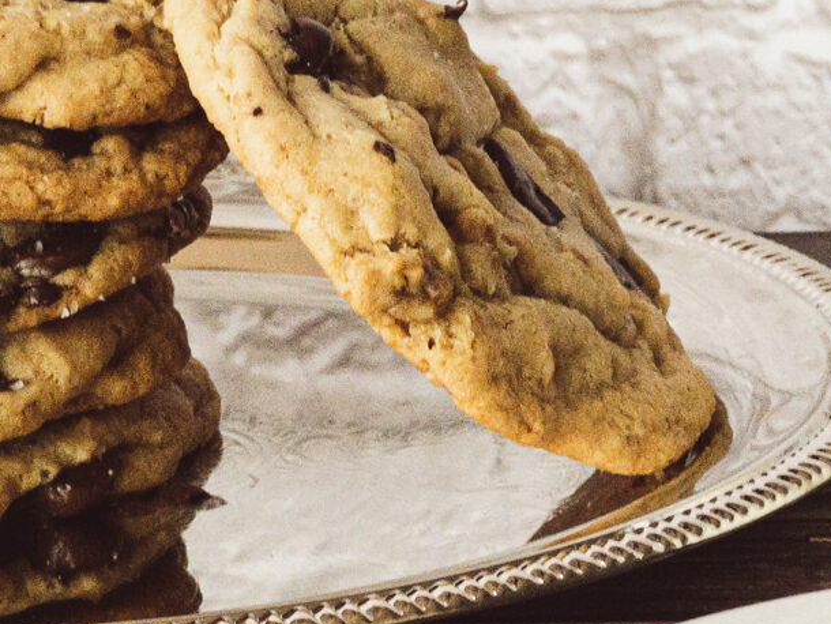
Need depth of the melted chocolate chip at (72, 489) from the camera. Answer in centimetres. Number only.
29.6
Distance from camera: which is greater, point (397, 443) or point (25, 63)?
point (397, 443)
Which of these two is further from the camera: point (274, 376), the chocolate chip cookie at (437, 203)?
point (274, 376)
